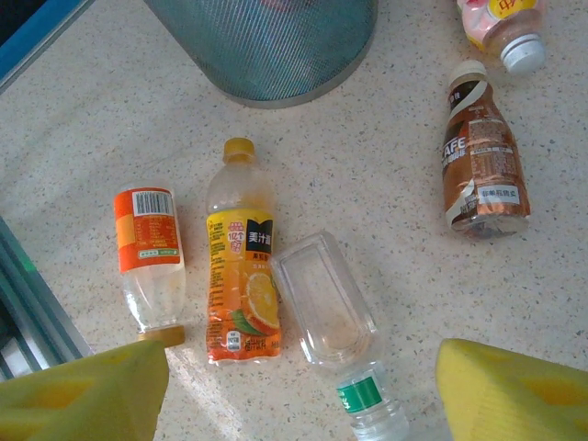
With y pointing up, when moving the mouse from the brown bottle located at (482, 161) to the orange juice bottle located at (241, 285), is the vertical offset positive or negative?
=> negative
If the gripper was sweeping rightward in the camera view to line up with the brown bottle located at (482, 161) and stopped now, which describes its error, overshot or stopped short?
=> stopped short
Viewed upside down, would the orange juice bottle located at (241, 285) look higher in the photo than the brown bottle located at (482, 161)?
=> yes
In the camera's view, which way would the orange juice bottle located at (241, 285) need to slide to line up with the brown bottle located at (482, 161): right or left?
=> right
